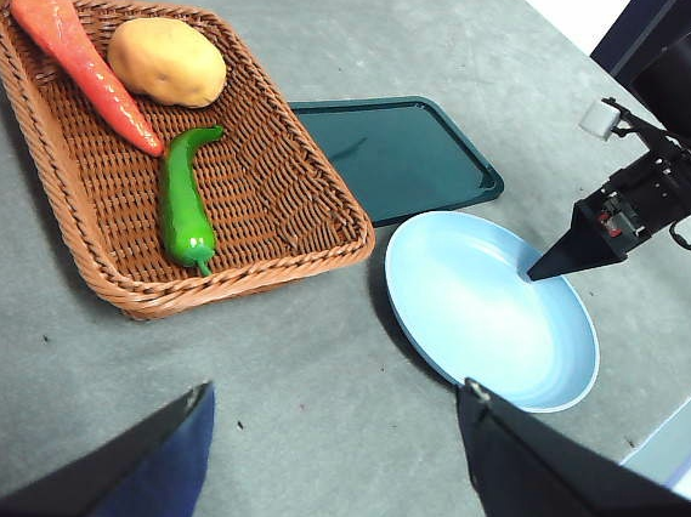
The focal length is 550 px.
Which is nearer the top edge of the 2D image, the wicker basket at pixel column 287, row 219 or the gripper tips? The wicker basket at pixel column 287, row 219 is closer to the top edge than the gripper tips.
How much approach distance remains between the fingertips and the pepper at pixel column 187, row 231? Estimated 230 millimeters.
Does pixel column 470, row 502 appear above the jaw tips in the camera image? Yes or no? No.
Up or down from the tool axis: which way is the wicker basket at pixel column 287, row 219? Shift down.
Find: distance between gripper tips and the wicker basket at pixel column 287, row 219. Around 307 millimeters, I'd say.
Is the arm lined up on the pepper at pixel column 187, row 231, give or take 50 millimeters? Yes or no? no
